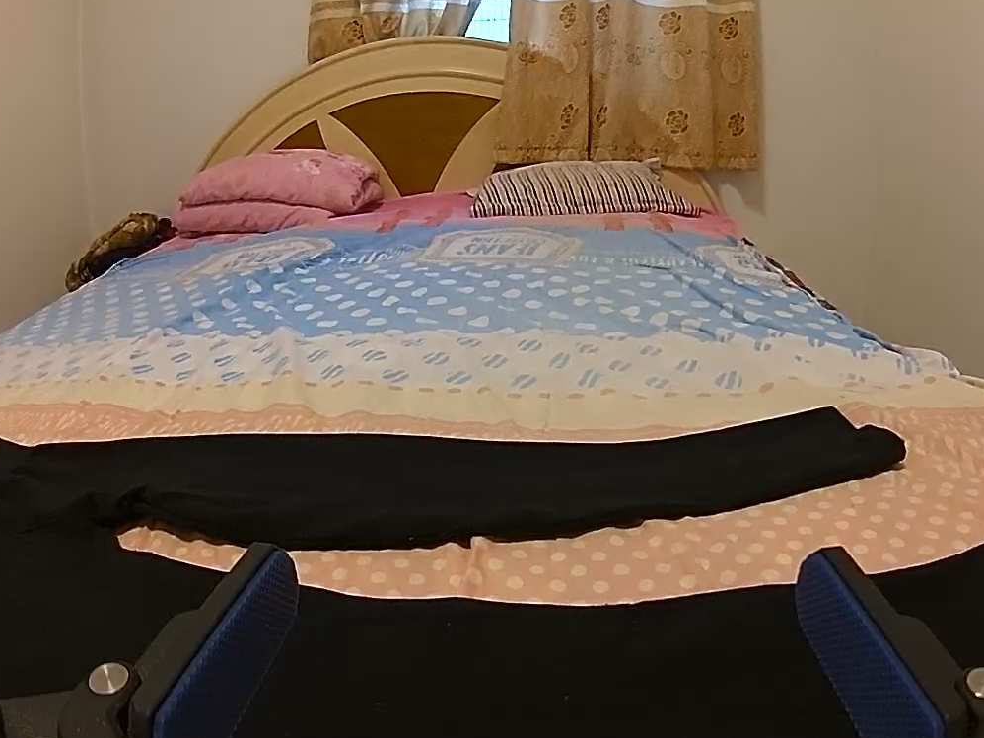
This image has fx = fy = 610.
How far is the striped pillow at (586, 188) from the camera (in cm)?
176.8
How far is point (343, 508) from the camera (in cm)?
38.8
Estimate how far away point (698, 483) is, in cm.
41.3
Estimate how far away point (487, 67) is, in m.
1.768
